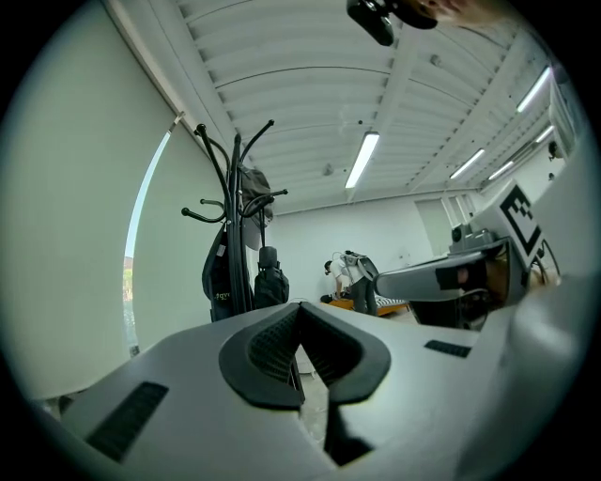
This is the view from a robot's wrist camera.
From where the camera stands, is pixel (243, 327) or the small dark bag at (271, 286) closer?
pixel (243, 327)
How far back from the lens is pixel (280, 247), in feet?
10.8 ft
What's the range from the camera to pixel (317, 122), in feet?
4.8 ft
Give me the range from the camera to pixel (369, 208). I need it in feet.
11.1 ft
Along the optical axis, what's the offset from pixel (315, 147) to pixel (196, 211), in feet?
-2.5 ft
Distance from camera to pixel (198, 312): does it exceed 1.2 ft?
yes
